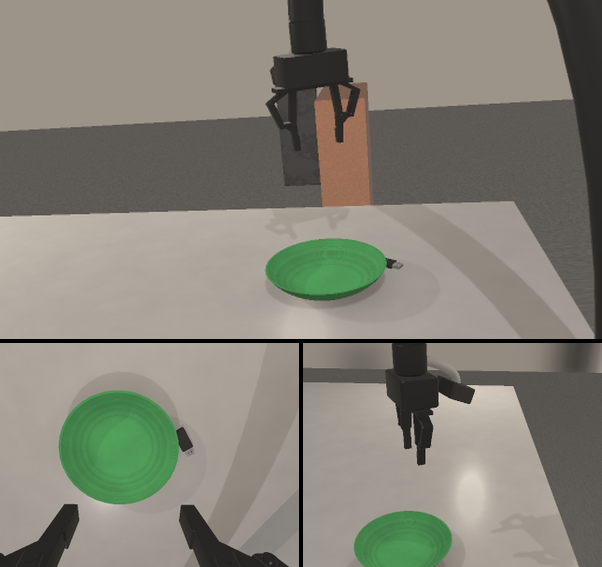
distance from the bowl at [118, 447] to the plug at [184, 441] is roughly 0.10 metres
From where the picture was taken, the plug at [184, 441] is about 0.29 metres away.
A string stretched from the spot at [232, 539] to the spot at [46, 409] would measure 0.42 metres.
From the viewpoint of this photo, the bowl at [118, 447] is 0.29 metres away.
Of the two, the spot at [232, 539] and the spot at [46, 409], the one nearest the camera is the spot at [46, 409].
